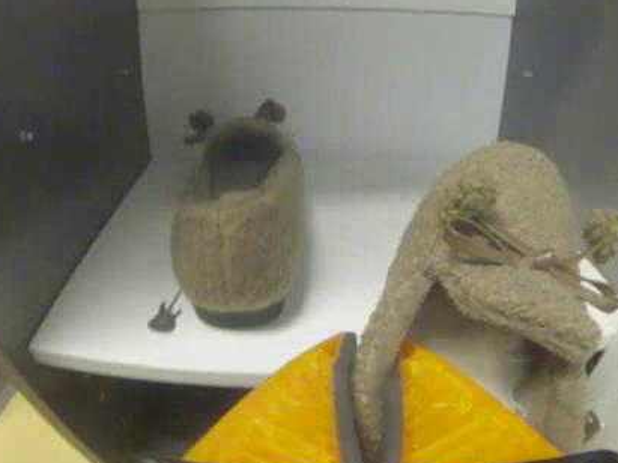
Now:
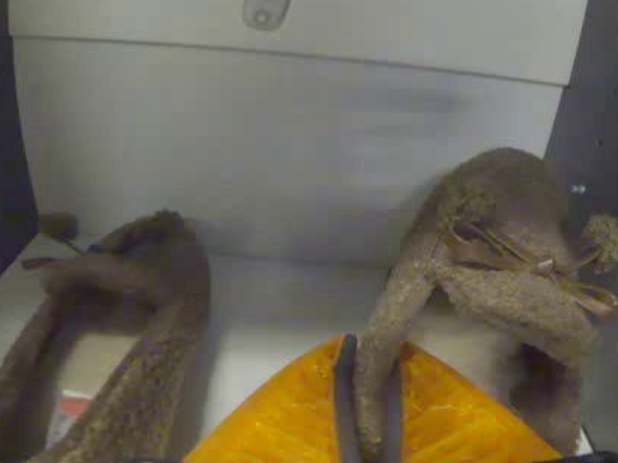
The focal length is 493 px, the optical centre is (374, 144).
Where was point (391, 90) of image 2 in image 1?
[404, 26]
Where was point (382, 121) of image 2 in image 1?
[400, 46]
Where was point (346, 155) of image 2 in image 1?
[380, 71]
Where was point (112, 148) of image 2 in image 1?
[219, 81]
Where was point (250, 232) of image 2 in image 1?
[318, 132]
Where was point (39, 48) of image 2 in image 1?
[162, 17]
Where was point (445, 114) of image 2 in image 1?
[440, 39]
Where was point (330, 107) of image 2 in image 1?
[367, 40]
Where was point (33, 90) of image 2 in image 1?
[157, 46]
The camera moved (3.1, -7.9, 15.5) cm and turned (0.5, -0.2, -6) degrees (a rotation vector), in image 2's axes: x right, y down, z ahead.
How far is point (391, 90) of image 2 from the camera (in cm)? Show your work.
Match in image 1: (404, 26)
Lens distortion: too large to triangulate
Estimated depth ≈ 27.6 cm
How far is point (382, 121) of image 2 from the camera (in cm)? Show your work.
Match in image 1: (400, 46)
Lens distortion: too large to triangulate
Estimated depth ≈ 28.3 cm
